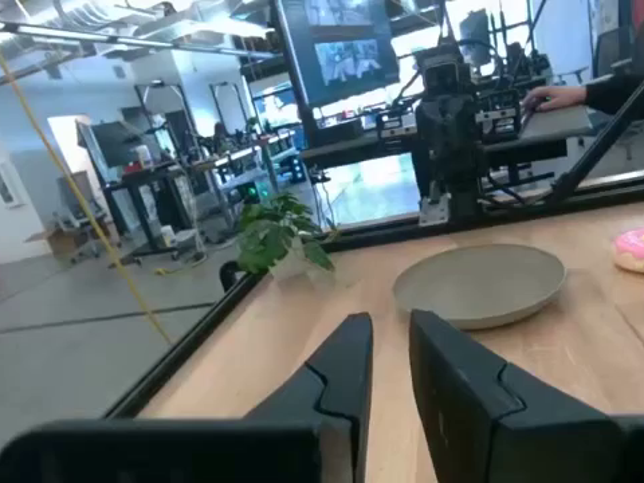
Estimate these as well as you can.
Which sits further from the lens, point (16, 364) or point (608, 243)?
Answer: point (16, 364)
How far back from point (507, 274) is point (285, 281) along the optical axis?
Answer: about 0.202 m
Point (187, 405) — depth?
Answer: about 0.451 m
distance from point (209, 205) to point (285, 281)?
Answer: about 4.192 m
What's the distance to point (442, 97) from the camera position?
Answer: about 0.581 m
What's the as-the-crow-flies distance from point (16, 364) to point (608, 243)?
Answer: about 3.357 m
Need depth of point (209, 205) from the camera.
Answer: about 4.733 m
